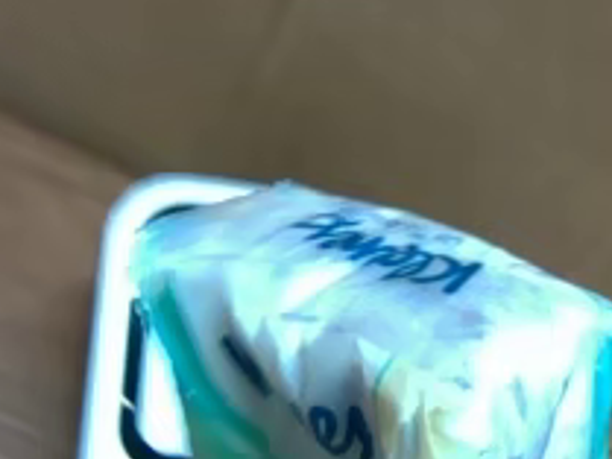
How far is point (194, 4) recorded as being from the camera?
0.361 metres

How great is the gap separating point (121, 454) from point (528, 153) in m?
0.174

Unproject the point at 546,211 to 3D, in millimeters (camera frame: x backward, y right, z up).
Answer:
(-365, 95, 7)

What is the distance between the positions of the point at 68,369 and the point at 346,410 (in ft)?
0.956

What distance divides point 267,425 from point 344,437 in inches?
0.48

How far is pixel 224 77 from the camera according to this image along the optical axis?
0.381 meters

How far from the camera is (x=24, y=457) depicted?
0.343 m

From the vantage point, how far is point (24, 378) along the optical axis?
0.359 meters

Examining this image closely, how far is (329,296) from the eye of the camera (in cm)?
9.8

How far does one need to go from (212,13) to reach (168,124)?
6.6cm

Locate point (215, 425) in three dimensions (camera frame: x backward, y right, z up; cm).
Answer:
(-10.8, -0.9, -2.2)

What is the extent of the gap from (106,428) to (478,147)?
164mm

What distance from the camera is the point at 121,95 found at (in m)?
0.410

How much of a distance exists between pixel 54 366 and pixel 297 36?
148 millimetres

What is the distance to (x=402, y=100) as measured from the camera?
35.4 cm

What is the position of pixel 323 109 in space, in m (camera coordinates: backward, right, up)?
(-0.372, 0.009, 0.046)

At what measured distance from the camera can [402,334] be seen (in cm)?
8.9

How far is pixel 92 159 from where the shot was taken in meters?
0.418
